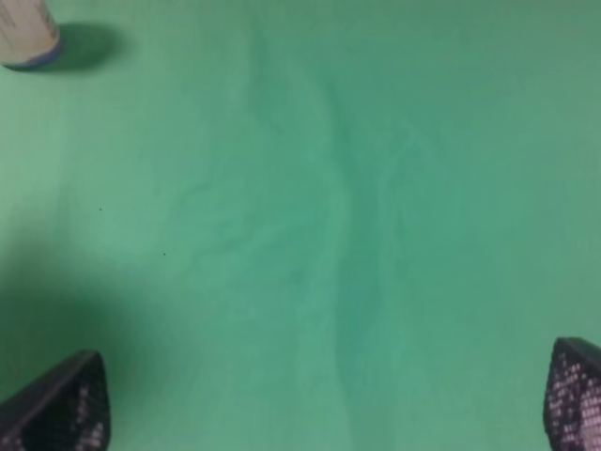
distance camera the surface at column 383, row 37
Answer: I'd say 51.3 cm.
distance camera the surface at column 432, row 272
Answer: I'd say 37.7 cm.
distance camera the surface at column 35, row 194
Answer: I'd say 43.4 cm.
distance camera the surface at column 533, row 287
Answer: I'd say 36.6 cm.
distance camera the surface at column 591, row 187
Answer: I'd say 40.6 cm.
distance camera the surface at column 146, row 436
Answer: I'd say 33.0 cm.
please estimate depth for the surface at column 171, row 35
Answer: 53.4 cm or so.
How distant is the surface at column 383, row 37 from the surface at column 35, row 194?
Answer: Just about 32.3 cm.
